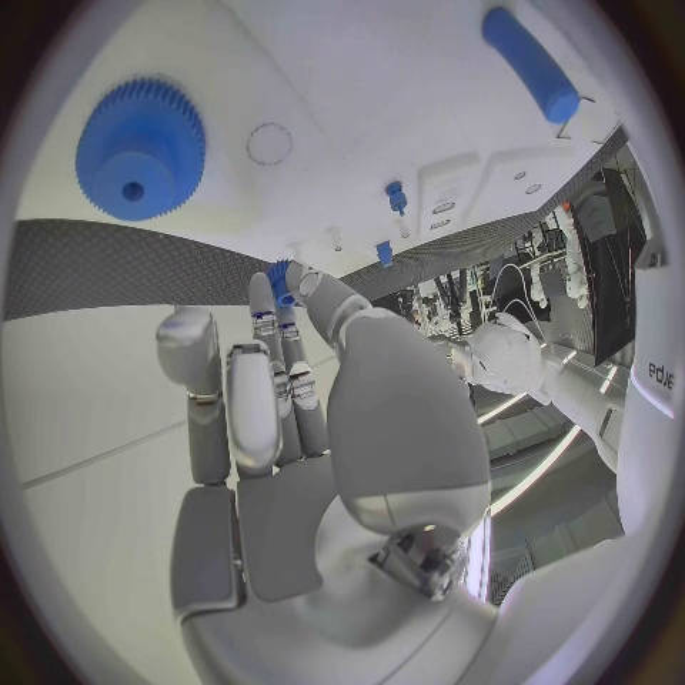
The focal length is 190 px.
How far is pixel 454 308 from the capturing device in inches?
27.25

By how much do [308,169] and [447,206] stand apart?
0.153 m

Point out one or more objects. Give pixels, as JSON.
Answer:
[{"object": "blue gear", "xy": [137, 147]}]

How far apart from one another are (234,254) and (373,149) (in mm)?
150

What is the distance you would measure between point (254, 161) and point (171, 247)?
9.9cm

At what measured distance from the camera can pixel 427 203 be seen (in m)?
0.157

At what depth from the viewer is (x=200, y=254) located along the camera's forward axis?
5.83 inches

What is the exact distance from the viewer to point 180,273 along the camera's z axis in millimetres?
158

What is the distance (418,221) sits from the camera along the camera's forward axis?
7.81 inches

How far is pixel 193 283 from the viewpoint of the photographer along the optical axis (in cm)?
18.7

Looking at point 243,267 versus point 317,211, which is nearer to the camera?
point 317,211

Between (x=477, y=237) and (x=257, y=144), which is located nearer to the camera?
(x=257, y=144)

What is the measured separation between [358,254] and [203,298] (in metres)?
0.232

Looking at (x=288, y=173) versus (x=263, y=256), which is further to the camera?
(x=263, y=256)

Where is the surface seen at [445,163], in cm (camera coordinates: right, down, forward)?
(8.7, -11.3, 11.2)

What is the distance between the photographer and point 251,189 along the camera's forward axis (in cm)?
10.3

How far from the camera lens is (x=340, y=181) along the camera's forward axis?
0.122 m

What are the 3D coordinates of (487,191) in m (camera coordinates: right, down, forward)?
(0.164, -0.131, 0.146)
